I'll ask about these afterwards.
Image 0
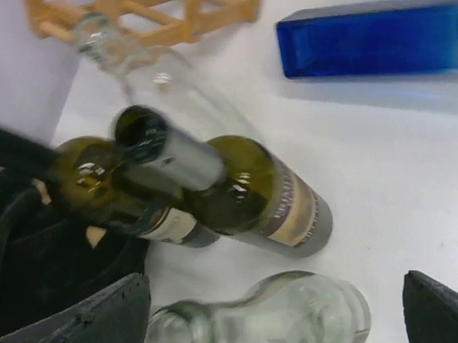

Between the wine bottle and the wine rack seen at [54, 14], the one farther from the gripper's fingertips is the wine rack.
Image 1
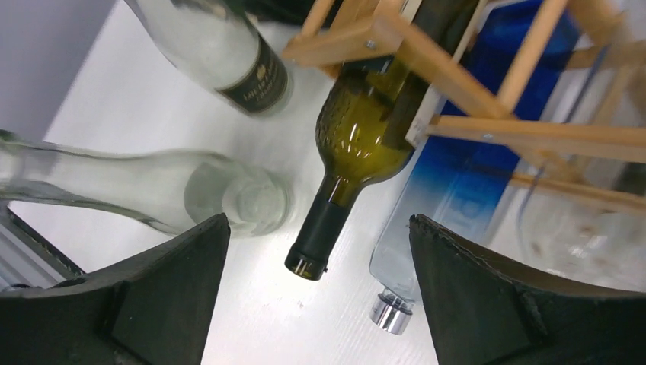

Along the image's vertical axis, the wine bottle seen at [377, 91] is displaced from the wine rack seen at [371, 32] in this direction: down.
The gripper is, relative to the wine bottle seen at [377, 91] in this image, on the left.
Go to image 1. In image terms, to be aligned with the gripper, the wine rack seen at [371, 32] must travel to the left.
